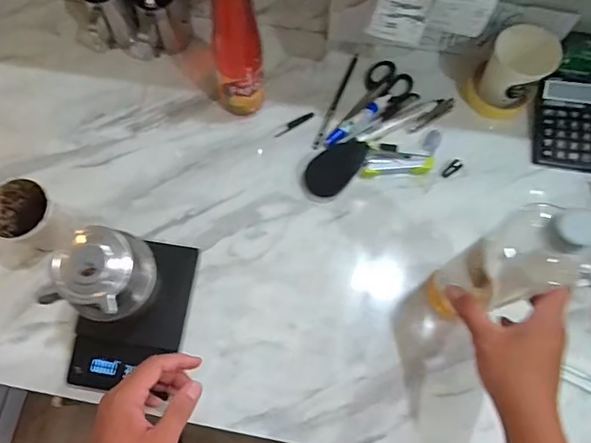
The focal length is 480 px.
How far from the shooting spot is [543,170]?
0.666 metres

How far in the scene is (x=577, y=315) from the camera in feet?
1.984

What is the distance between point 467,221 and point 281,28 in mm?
385

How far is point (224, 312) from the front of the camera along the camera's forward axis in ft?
1.945

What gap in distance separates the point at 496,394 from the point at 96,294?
1.191 feet

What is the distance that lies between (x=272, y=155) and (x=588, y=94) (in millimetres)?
434

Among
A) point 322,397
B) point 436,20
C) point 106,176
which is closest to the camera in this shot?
point 436,20

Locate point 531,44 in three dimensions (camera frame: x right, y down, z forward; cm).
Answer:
(30.6, -23.0, 64.7)

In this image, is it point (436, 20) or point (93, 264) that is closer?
point (93, 264)

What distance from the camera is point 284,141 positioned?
0.666 meters

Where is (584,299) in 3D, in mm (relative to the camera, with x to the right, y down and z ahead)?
(350, 95, 609)

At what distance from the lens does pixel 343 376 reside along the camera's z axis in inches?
22.87

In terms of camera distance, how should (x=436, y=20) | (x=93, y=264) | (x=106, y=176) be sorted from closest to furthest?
(x=93, y=264) < (x=436, y=20) < (x=106, y=176)

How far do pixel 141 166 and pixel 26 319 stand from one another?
0.802 ft

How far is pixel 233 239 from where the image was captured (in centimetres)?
61.9

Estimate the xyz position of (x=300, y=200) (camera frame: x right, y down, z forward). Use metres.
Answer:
(0.006, -0.028, 0.645)

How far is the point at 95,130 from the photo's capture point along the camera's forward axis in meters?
0.656

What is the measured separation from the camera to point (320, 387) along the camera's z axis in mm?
578

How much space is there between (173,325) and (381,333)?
25.3 cm

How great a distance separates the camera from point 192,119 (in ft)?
2.222

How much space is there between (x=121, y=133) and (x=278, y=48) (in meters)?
0.262

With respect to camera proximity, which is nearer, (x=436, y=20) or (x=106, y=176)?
(x=436, y=20)
